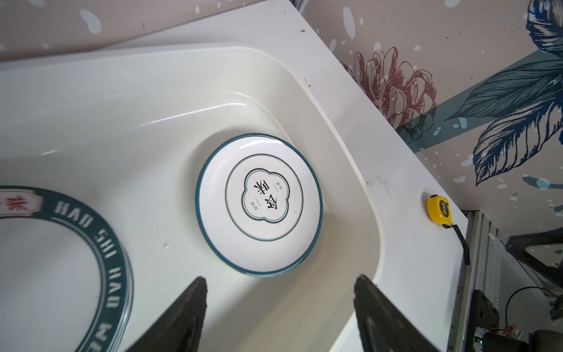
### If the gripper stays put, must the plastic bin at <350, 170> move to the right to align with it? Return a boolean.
False

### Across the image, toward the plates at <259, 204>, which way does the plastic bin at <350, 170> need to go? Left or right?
Left

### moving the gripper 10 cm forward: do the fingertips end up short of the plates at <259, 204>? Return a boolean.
True

